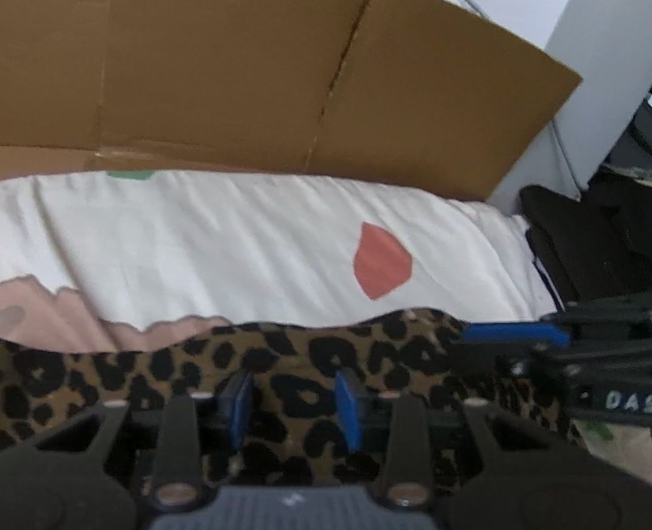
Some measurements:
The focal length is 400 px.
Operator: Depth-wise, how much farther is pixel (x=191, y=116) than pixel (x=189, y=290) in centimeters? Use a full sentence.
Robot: Compared with pixel (x=189, y=290), pixel (x=191, y=116) is farther from the lens by 9.0 centimeters.
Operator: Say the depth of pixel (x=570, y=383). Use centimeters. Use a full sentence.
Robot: Looking through the camera, pixel (x=570, y=383) is about 12.3 centimeters away.
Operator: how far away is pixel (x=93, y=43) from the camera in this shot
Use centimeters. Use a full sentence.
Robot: The camera's distance to pixel (x=93, y=43) comes out to 25.7 centimeters.
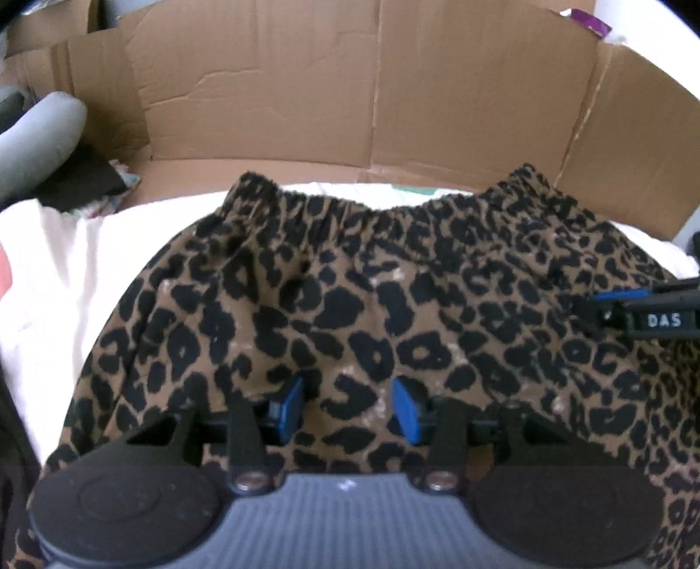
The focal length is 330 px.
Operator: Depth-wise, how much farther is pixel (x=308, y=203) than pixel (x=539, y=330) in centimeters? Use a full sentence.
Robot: Compared with pixel (x=539, y=330), pixel (x=308, y=203) is farther from the lens by 4.3 centimeters.
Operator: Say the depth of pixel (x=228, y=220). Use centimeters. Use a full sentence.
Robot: Looking through the camera, pixel (x=228, y=220) is about 18.1 centimeters away.
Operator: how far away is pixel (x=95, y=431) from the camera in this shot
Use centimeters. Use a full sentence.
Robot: The camera's distance to pixel (x=95, y=431) comes out to 12.1 centimeters.
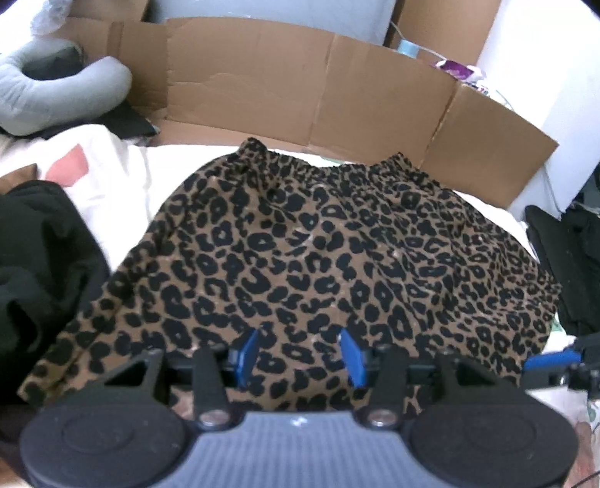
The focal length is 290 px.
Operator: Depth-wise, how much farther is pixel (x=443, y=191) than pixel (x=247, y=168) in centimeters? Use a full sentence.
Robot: Compared with pixel (x=247, y=168), pixel (x=443, y=191) is farther from the lens by 6.3 centimeters.
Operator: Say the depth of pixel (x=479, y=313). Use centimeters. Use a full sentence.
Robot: Looking through the camera, pixel (x=479, y=313) is about 26.7 centimeters away.
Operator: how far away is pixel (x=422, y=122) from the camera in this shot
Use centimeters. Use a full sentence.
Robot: The camera's distance to pixel (x=422, y=122) comes out to 40.6 centimeters.
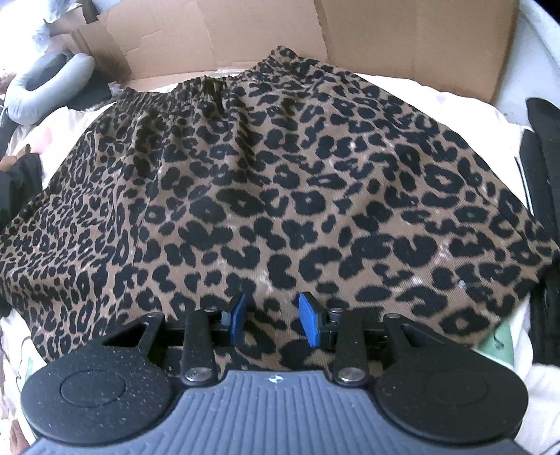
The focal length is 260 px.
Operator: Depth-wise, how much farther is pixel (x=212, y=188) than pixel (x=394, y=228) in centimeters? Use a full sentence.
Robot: Compared with pixel (x=394, y=228), pixel (x=212, y=188) is farther from the lens by 3.2 centimeters.
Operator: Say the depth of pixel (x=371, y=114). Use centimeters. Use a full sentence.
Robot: Looking through the camera, pixel (x=371, y=114) is about 21.1 centimeters away.
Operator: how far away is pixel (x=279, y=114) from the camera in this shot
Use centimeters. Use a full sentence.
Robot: The camera's distance to pixel (x=279, y=114) comes out to 23.9 centimeters.
